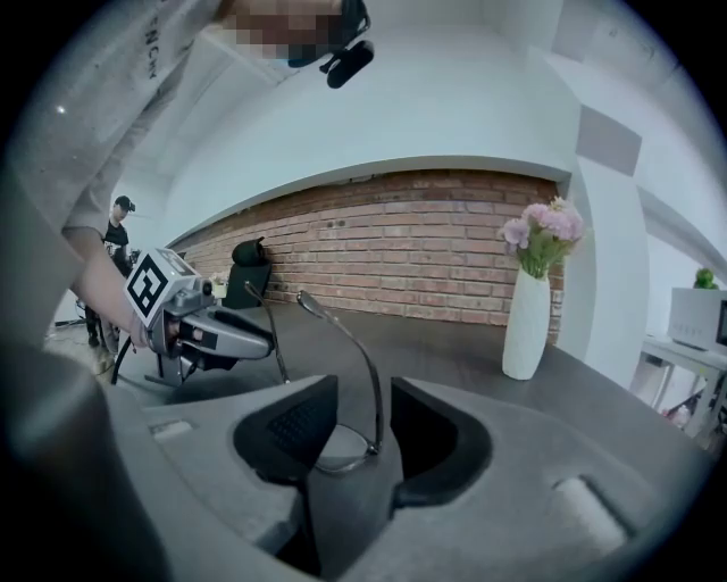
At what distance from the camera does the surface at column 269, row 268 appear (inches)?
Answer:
35.3 inches
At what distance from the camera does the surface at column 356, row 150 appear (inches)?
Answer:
26.6 inches
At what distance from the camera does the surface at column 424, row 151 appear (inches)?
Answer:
22.6 inches
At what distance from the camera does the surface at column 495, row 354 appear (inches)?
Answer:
14.1 inches
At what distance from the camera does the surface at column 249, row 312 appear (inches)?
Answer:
26.7 inches
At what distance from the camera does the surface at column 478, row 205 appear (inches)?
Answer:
24.9 inches
